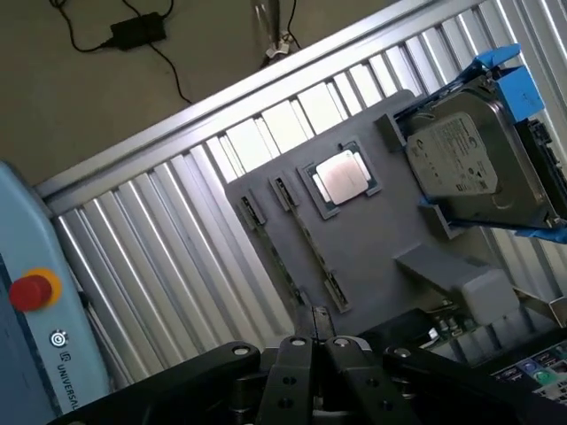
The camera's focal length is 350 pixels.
Query: Distance from camera: which is greater, the surface at <35, 124> or the surface at <312, 241>?
Result: surface at <35, 124>
Query: Can you tell how far the surface at <92, 223> is from the camera in inches?
Result: 13.7
Query: Distance of the surface at <288, 268> from the lens in inches?
Result: 13.6
Query: Where along the depth axis is the surface at <66, 333>, counting from the camera in inches?
Result: 12.3
Query: How far off is the surface at <223, 70> from whoever took this picture in inches?
Result: 45.3
Query: Using depth, how far is the surface at <312, 241> from the surface at <223, 70> in inches?
Result: 38.8
Query: Estimate how far from the lens the surface at <428, 179> is. (in inches)
Result: 12.3
